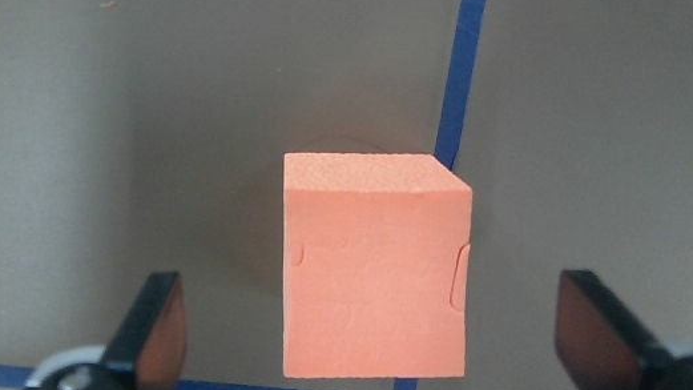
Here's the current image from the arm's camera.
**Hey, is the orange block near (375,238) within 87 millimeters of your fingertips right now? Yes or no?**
Yes

